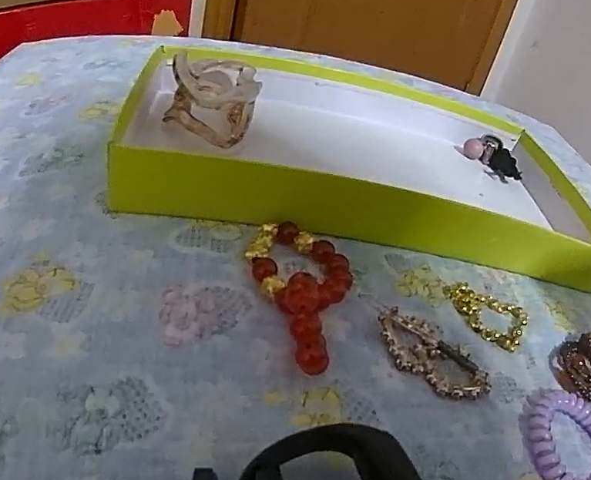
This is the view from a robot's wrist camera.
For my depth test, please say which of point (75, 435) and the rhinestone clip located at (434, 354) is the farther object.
The rhinestone clip located at (434, 354).
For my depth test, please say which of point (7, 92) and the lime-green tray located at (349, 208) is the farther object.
Point (7, 92).
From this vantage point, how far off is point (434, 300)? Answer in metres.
Roughly 0.20 m.
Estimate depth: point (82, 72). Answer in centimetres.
Roughly 32 cm.
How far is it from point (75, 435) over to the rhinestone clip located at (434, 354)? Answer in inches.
Roughly 5 in.
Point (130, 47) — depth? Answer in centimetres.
Roughly 38 cm.
